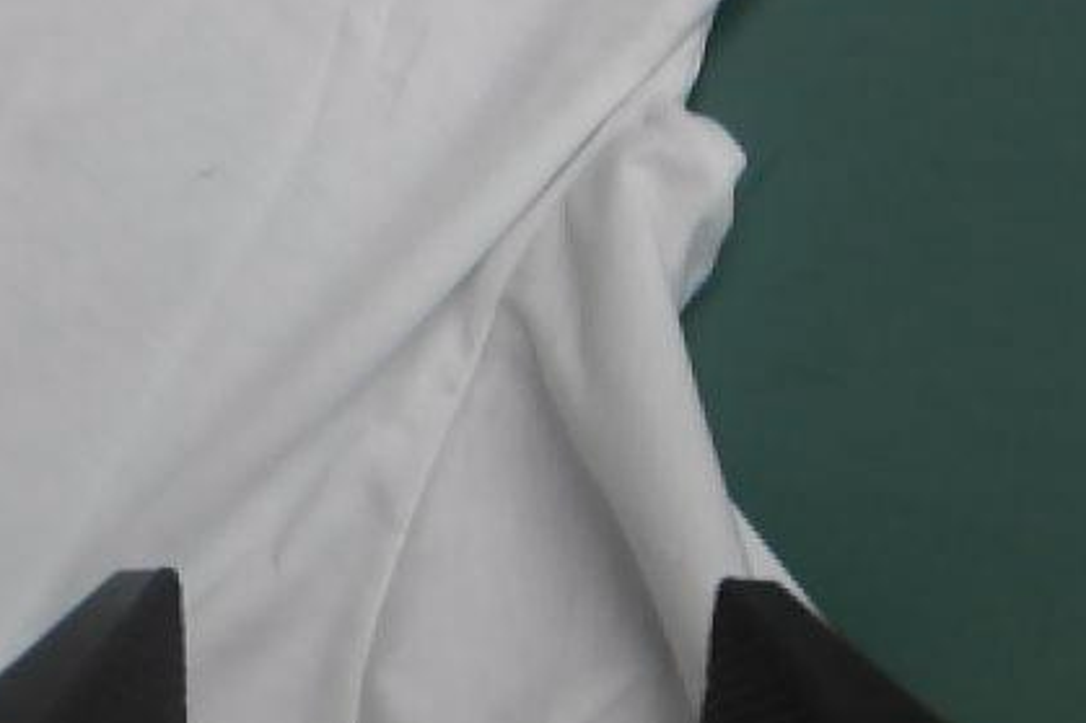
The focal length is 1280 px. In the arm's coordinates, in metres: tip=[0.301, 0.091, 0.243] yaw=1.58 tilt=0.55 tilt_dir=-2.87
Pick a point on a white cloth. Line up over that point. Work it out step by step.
White cloth: pixel (136, 167)
Spot straight below the gripper: (548, 604)
Error right in the image: about -0.101 m
Error up in the image: about 0.101 m
Image right, in the arm's axes = (cos(yaw), sin(yaw)) = (cos(1.58), sin(1.58)) = (-0.009, 1.000)
Image up, in the arm's axes = (-sin(yaw), cos(yaw)) = (-1.000, -0.009)
Move = error right * image right + error up * image up = -0.101 * (-0.009, 1.000) + 0.101 * (-1.000, -0.009) = (-0.100, -0.102) m
Target = tip + move = (0.301, 0.091) + (-0.100, -0.102) = (0.201, -0.011) m
Distance to move = sqrt((-0.100)^2 + (-0.102)^2) = 0.143 m
Already lined up (within 0.02 m)? 0.143 >= 0.02, so no
